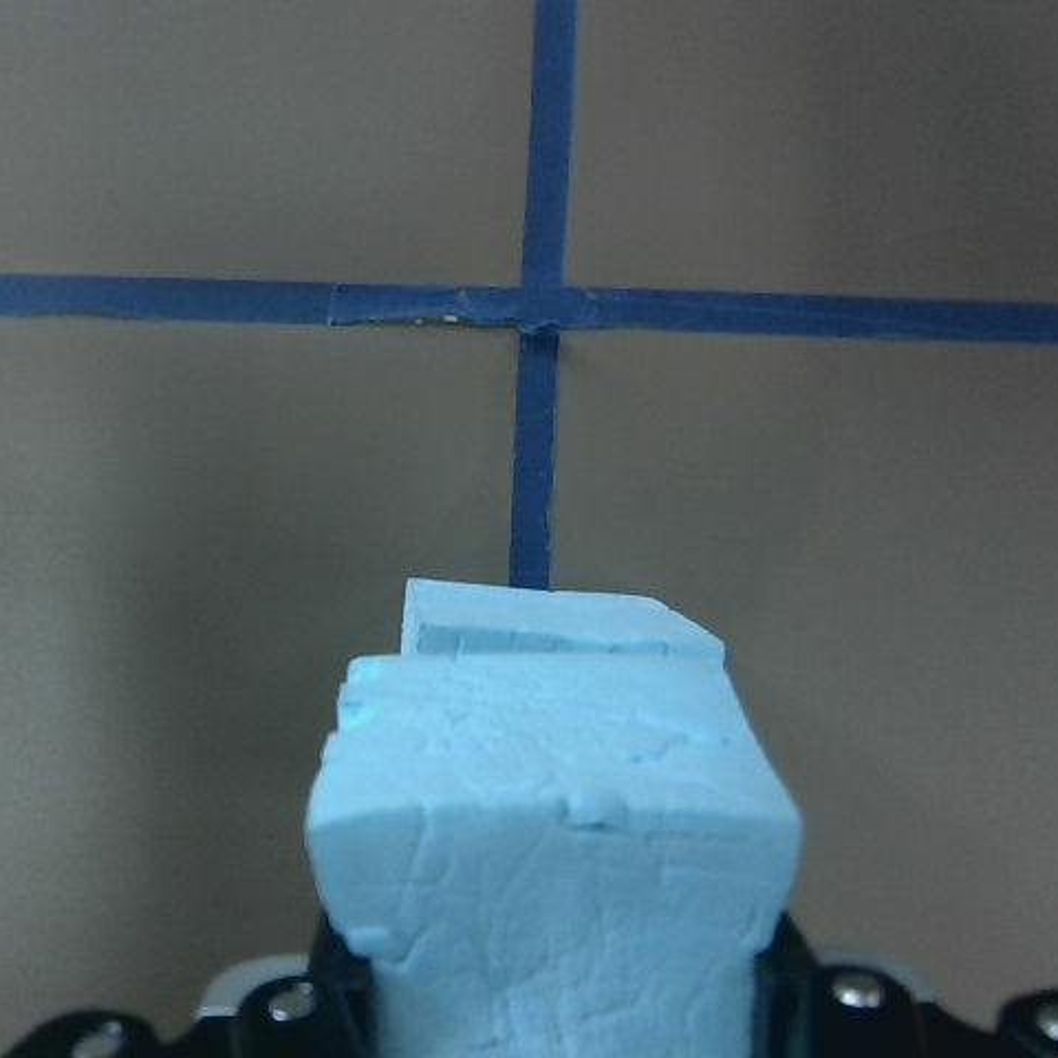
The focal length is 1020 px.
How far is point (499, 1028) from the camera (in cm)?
10.6
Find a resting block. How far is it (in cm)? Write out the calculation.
Location: (554, 838)
Edge pixels: (307, 823), (799, 823)
Apparent size = 799 - 307 = 492 px
Physical size ≈ 5.8 cm
Depth = focal length × physical size / apparent size = 1020 × 5.8 / 492 = 12.0 cm
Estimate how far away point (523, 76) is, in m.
0.241
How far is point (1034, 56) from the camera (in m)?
0.246
